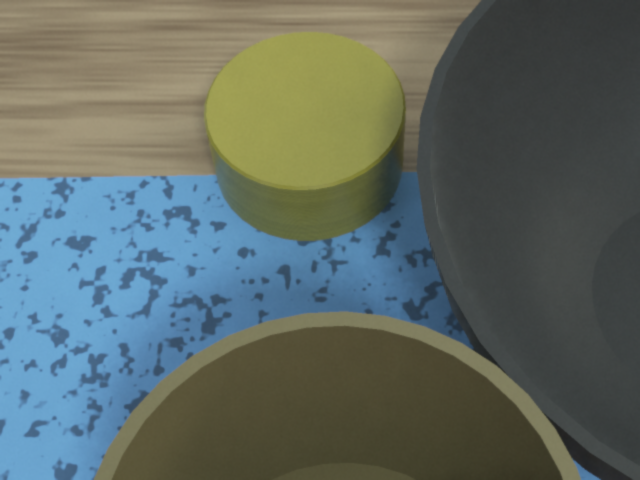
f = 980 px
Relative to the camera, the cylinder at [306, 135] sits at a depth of 27.5 centimeters.
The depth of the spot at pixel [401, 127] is 27.6 centimeters.
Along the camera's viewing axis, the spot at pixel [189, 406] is 18.8 centimeters out.
